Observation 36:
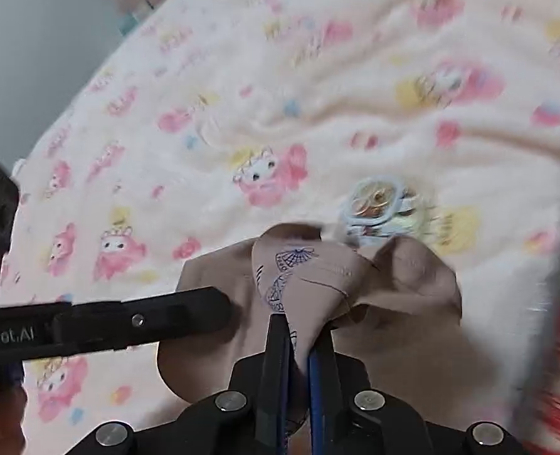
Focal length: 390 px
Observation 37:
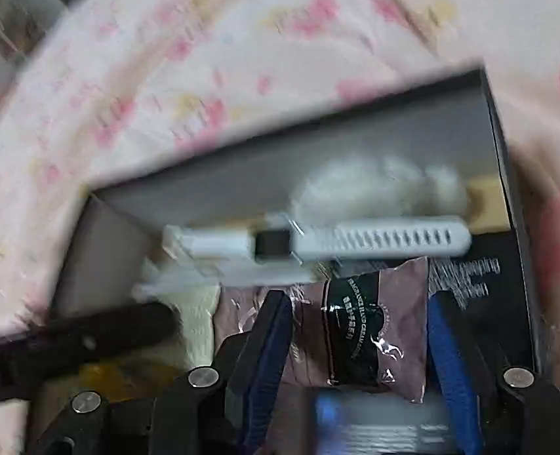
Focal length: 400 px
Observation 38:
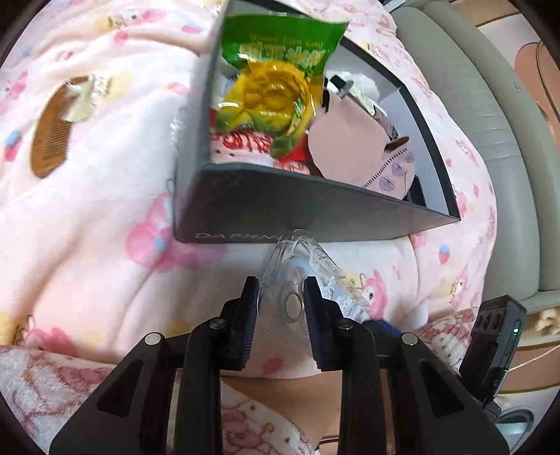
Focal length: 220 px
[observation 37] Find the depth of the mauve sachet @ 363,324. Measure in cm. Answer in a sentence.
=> That's 12.8 cm.
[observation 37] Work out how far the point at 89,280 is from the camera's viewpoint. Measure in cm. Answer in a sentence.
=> The depth is 28.7 cm.
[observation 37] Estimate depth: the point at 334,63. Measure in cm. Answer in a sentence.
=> The point at 334,63 sits about 33.3 cm away.
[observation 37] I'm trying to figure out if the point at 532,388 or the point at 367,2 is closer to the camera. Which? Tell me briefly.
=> Looks like the point at 532,388.
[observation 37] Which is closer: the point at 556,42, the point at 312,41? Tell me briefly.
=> the point at 556,42
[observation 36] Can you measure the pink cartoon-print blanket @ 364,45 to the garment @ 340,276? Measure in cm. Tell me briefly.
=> Estimated: 36.9 cm.
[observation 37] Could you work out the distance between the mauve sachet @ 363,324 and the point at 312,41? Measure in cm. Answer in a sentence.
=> They're about 32.0 cm apart.
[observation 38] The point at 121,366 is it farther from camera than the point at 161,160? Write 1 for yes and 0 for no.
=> 0
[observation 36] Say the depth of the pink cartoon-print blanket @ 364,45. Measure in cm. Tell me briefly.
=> Around 40.6 cm.
